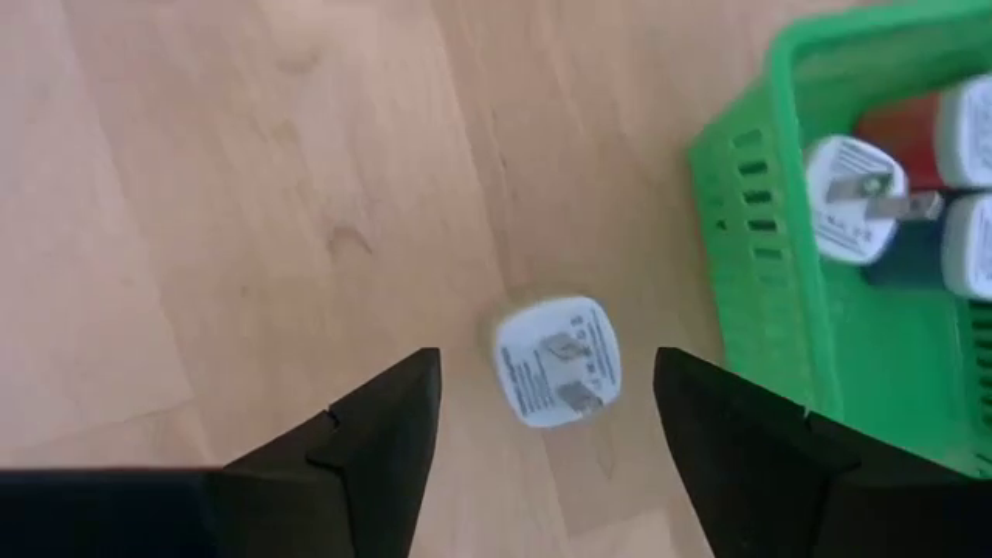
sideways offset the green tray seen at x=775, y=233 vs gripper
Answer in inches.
right: 2.1 inches
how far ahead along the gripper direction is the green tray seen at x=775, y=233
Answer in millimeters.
16 millimeters
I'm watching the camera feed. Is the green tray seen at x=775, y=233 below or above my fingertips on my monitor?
above
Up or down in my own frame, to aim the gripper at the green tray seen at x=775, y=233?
up
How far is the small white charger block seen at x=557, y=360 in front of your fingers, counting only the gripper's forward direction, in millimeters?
11 millimeters
